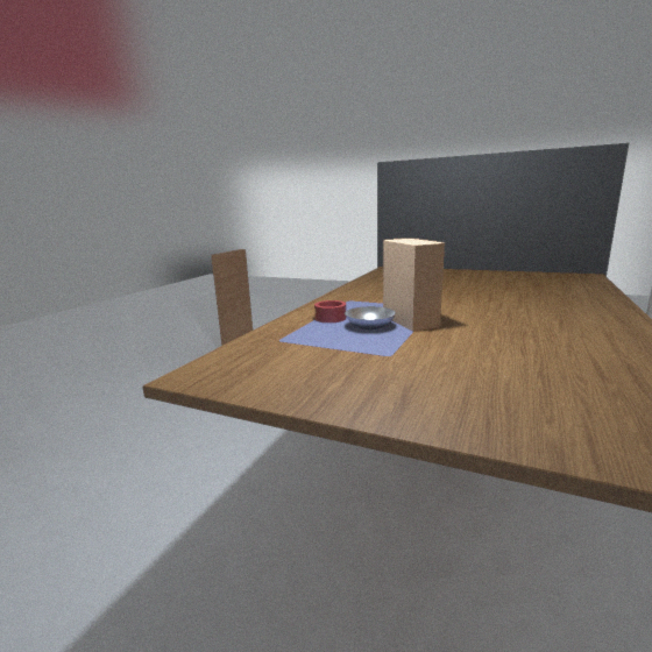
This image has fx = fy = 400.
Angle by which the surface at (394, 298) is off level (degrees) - 90°
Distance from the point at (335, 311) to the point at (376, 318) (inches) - 5 inches
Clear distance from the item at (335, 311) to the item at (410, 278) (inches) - 5 inches
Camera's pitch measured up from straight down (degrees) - 73°
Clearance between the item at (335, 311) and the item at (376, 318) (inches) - 1 inch
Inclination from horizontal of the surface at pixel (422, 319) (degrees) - 90°
